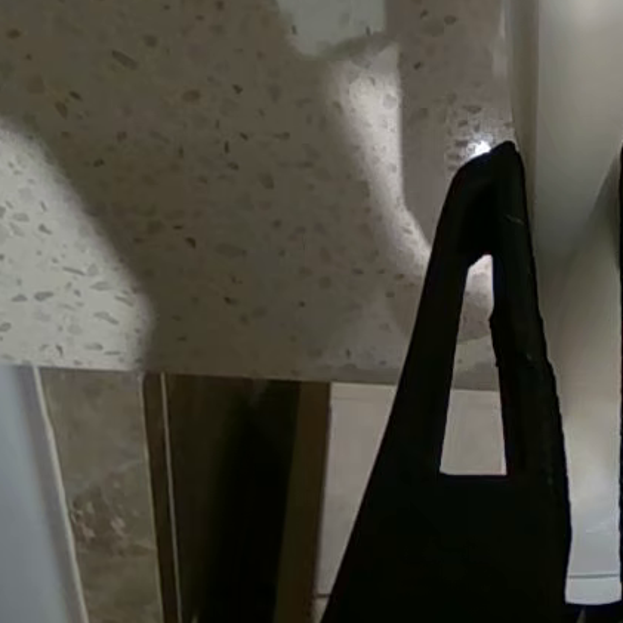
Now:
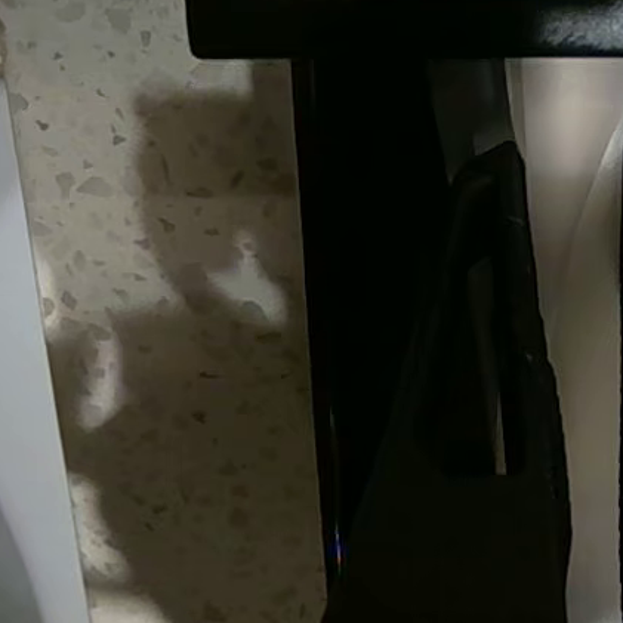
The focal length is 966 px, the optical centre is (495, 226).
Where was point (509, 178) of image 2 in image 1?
on the gripper
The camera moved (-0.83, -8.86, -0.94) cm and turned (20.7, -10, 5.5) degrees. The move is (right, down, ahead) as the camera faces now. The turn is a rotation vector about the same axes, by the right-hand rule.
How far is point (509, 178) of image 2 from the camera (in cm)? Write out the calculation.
Match in image 1: it moves with the camera, so can't triangulate
Depth by eye ≈ 12.8 cm
